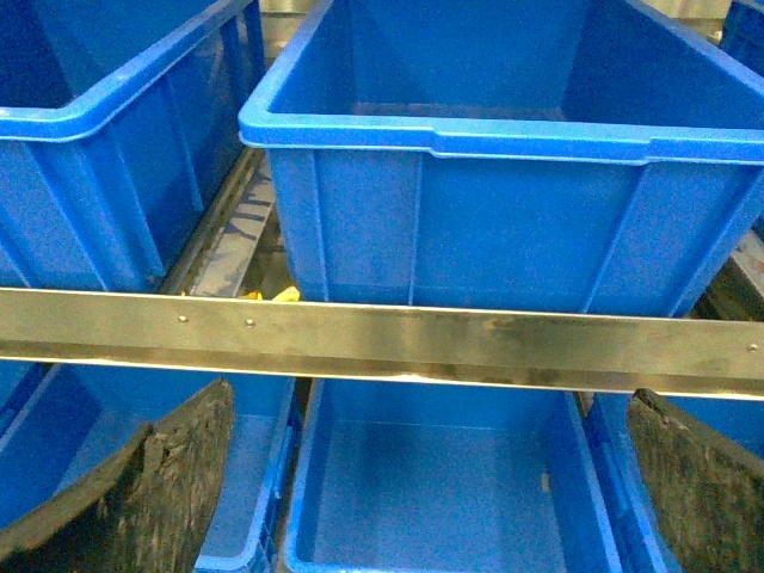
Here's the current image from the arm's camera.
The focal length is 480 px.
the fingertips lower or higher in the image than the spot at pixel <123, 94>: lower
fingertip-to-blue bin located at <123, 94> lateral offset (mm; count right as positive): -186
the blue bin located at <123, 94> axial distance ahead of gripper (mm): 274
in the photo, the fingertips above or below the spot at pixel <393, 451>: above
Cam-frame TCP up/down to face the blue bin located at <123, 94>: up
